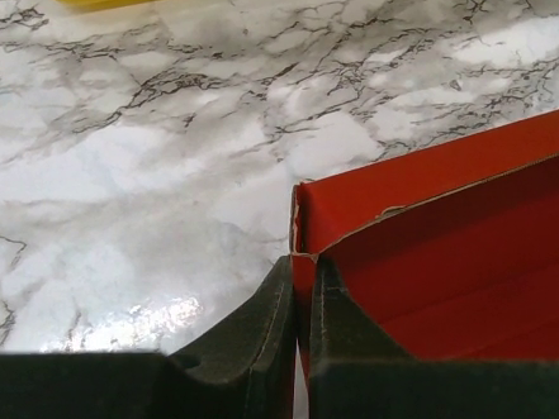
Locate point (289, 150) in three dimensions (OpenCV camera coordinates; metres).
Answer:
(0.005, -0.027, 0.226)

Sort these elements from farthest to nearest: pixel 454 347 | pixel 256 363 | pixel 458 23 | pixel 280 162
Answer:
pixel 458 23 → pixel 280 162 → pixel 454 347 → pixel 256 363

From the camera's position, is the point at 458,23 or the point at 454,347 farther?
the point at 458,23

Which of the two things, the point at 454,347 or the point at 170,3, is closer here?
the point at 454,347

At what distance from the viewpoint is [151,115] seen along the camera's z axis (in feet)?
0.74

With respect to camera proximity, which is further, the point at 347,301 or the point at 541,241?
the point at 541,241

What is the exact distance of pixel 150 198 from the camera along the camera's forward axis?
8.45 inches

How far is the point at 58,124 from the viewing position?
22.0 centimetres

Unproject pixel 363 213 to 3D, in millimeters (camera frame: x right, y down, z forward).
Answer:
(20, 1, 116)

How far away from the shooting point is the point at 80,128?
22.1 centimetres

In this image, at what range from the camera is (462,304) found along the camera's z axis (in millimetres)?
185

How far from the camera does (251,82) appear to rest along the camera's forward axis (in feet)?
0.77

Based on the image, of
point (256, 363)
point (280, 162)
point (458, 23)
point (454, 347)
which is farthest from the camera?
point (458, 23)

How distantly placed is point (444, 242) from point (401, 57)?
0.12 meters

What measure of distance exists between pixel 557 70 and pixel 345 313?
227 mm

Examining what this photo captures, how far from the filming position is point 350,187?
12.4cm

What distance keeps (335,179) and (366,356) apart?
2.35 inches

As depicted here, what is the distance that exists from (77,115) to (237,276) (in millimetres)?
98

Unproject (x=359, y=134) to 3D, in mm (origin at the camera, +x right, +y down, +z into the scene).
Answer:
(38, -35, 231)

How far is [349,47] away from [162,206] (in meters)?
0.12

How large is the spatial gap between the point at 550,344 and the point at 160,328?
0.15 meters

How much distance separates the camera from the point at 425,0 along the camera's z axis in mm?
257

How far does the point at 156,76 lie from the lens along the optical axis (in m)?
0.23
